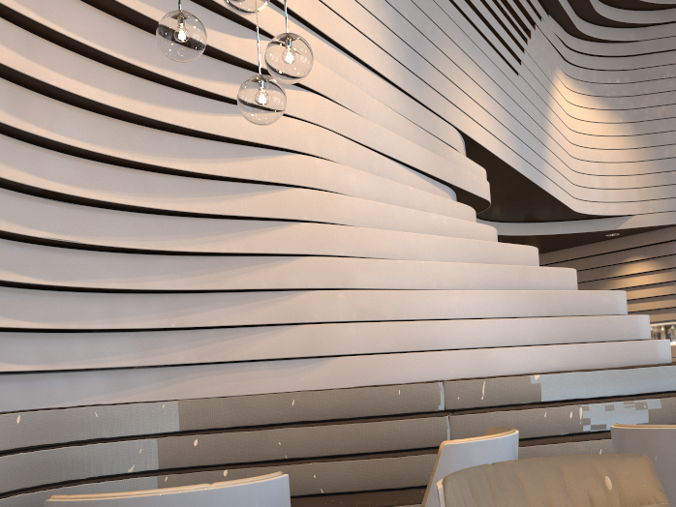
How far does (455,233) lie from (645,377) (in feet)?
5.04

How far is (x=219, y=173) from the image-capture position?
424 centimetres

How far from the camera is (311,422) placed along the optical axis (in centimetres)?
453

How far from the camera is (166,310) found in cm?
423

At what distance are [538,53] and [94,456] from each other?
762 centimetres

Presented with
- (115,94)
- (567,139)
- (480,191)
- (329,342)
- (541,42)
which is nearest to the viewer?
(115,94)

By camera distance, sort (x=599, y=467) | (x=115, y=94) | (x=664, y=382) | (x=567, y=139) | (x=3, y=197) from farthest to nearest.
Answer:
1. (x=567, y=139)
2. (x=664, y=382)
3. (x=115, y=94)
4. (x=3, y=197)
5. (x=599, y=467)

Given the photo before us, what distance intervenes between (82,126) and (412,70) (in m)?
3.04

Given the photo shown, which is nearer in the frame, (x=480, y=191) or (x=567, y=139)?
(x=480, y=191)

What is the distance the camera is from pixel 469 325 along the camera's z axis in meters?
5.01

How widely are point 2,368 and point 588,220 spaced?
9.47 m

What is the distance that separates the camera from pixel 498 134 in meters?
8.04

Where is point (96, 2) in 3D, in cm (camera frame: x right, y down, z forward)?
(-96, -100, 358)

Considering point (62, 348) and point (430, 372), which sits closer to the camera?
point (62, 348)

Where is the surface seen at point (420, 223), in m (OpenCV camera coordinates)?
(0.52, -0.19, 5.41)

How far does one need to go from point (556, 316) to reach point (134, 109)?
3.13 m

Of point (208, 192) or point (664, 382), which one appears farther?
point (664, 382)

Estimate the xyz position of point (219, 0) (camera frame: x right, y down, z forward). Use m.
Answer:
(-0.54, -1.14, 4.07)

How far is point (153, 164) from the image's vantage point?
3972 mm

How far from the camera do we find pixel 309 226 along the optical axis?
4577 mm

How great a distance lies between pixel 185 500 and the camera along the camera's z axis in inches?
70.0

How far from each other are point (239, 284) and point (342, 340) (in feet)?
2.10

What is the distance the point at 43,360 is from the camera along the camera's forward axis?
151 inches
